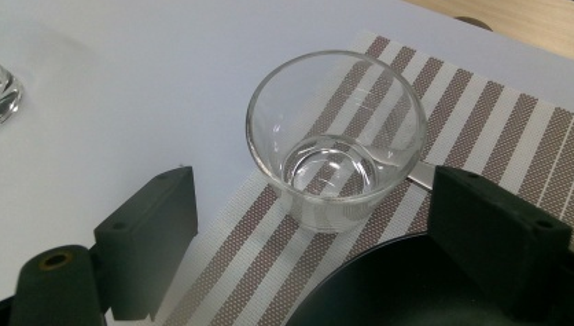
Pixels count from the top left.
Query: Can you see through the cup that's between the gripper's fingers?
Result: Yes, it's clear.
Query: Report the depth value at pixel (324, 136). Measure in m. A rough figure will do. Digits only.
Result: 0.21
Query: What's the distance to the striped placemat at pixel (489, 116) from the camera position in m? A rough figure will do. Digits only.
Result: 0.21
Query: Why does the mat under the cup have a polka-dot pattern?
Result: It has stripes, not polka dots.
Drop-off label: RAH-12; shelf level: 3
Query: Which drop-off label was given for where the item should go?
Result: The drop-off label is RAH-12.
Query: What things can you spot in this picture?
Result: There's a clear glass cup, a striped placemat, part of a round black dish, a thin metal utensil, part of another clear glass object at the left edge and two dark gripper fingers.
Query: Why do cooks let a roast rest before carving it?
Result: Resting helps the meat hold on to its juices when it's cut.
